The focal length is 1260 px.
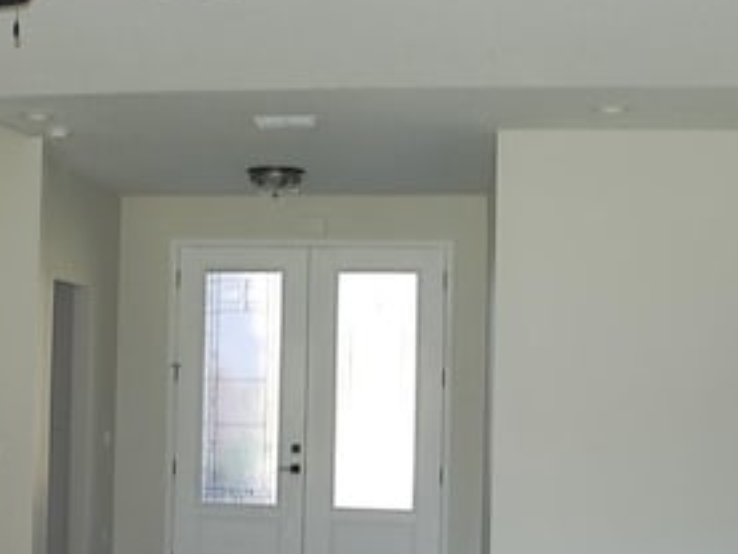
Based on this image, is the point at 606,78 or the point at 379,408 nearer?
the point at 606,78

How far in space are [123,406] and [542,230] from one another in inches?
140

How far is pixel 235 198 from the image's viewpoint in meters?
8.86

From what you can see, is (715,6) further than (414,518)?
No

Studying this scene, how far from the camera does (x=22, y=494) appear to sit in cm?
685

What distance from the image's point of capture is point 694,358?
663 cm

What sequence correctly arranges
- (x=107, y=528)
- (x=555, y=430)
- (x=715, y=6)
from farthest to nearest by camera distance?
(x=107, y=528) > (x=555, y=430) > (x=715, y=6)

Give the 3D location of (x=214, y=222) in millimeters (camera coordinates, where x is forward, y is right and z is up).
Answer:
(8867, -1089, 386)

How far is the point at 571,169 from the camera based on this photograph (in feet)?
21.9

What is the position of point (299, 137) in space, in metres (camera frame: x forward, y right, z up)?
(6.78, -0.37, 0.75)

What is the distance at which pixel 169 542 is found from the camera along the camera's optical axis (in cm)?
869

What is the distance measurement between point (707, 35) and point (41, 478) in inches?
163

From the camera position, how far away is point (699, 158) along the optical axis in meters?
6.69

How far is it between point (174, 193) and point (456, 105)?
10.6 ft

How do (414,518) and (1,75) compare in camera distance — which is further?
(414,518)

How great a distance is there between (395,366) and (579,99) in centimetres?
322

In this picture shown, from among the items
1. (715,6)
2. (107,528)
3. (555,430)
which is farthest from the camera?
(107,528)

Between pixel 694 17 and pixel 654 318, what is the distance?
1.90 meters

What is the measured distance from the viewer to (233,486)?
345 inches

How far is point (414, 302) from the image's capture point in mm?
8828

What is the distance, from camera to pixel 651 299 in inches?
261

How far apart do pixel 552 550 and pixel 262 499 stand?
109 inches

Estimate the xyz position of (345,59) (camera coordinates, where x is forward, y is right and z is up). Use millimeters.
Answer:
(5463, -109, 926)
